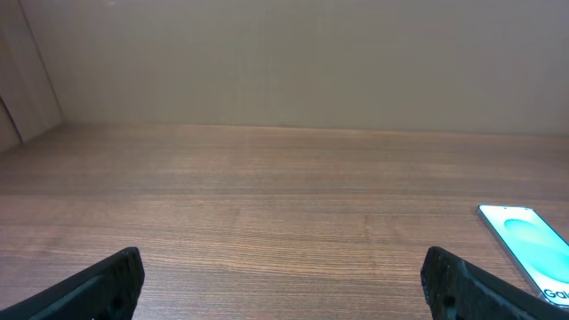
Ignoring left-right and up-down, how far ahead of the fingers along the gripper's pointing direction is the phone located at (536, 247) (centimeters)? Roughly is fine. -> 18 cm.
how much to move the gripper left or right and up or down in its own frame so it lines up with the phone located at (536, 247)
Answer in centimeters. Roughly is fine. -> Right: 28 cm, down: 16 cm.
